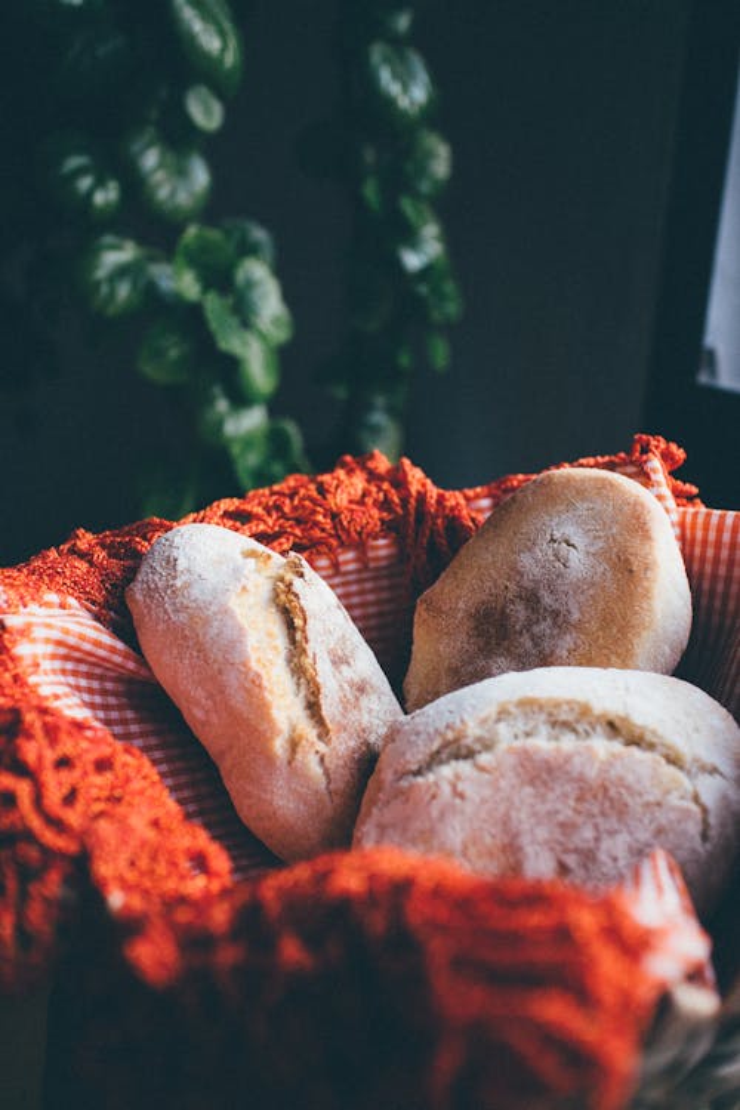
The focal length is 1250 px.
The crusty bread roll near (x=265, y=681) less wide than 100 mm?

Yes

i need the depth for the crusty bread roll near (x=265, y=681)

432 mm

